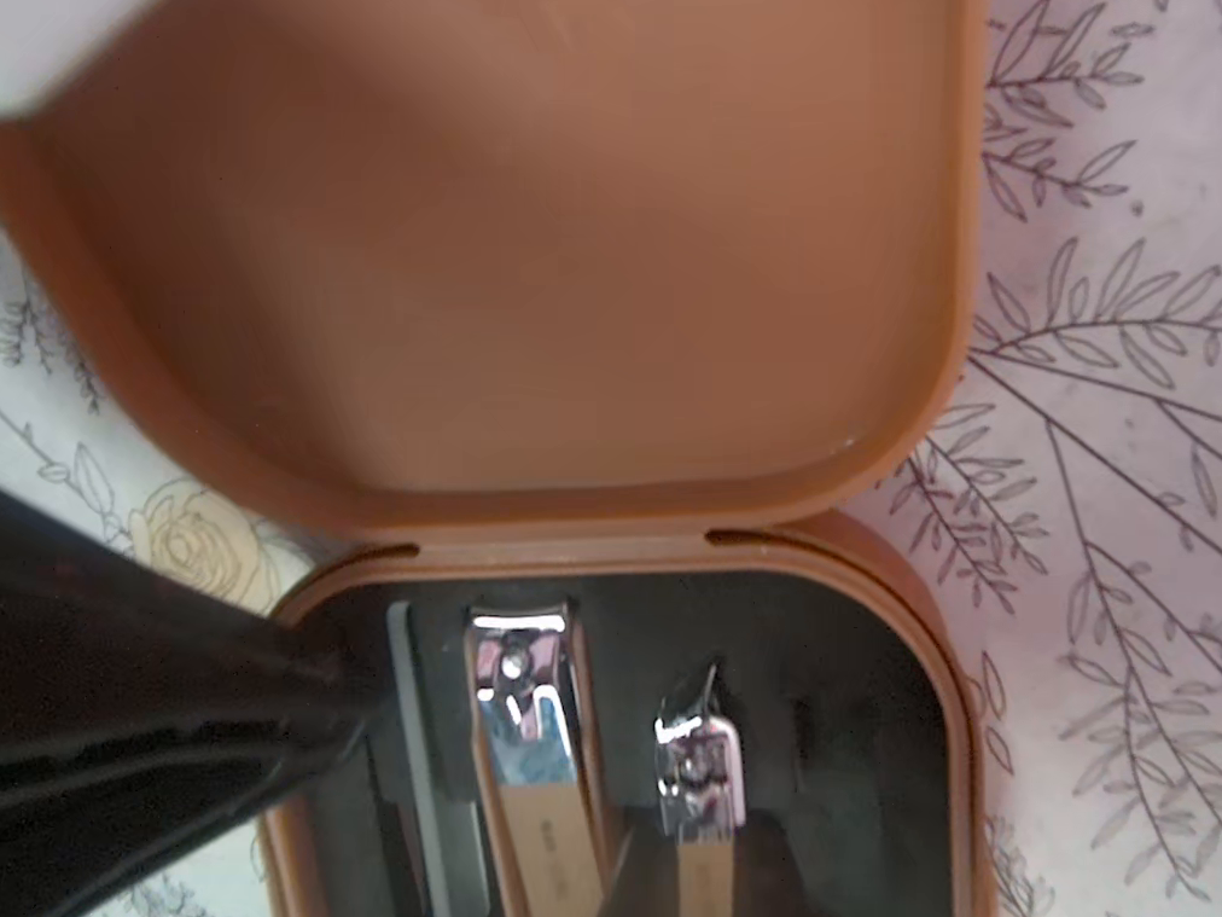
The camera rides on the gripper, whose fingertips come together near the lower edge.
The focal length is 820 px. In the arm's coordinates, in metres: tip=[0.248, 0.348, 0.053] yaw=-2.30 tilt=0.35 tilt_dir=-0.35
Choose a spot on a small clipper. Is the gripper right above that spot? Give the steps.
Small clipper: pixel (700, 754)
Where the gripper would land: (726, 769)
Offset right in the picture ≈ -0.003 m
Offset up in the picture ≈ 0.002 m
Picture right, in the arm's axes = (cos(yaw), sin(yaw)) = (cos(-2.30), sin(-2.30)) = (-0.666, -0.746)
Picture up, in the arm's axes = (-sin(yaw), cos(yaw)) = (0.746, -0.666)
Move = offset right * picture right + offset up * picture up = -0.003 * (-0.666, -0.746) + 0.002 * (0.746, -0.666) = (0.003, 0.001) m
Target = tip + move = (0.248, 0.348) + (0.003, 0.001) = (0.251, 0.349) m
Distance to move = sqrt(0.003^2 + 0.001^2) = 0.003 m
Lined up (within 0.02 m)? 0.003 < 0.02, so yes
